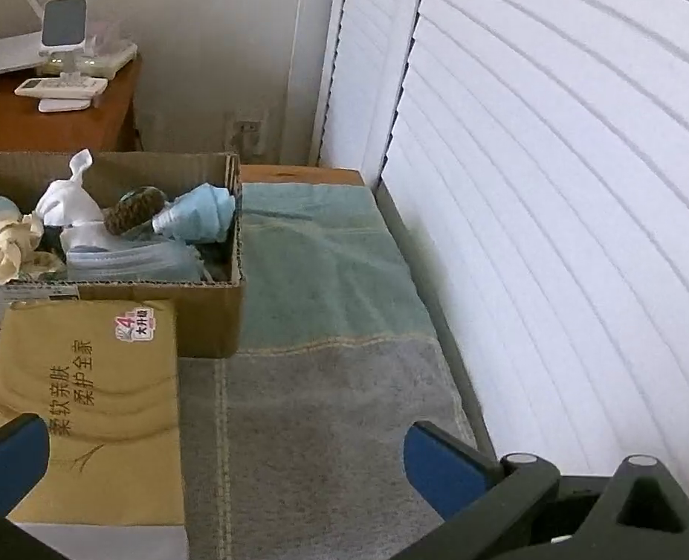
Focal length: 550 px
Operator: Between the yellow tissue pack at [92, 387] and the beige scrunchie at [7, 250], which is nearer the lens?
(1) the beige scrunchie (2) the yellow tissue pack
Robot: 2
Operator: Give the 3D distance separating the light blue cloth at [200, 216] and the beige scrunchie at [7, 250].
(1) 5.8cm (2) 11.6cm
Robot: 2
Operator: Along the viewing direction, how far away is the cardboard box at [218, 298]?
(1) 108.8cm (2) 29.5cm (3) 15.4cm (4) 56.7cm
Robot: 2
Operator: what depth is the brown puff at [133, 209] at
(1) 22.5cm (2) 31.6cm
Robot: 2
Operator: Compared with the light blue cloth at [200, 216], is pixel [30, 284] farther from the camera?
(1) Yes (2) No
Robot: 2
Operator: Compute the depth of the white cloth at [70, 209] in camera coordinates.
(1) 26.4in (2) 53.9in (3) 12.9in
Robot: 3
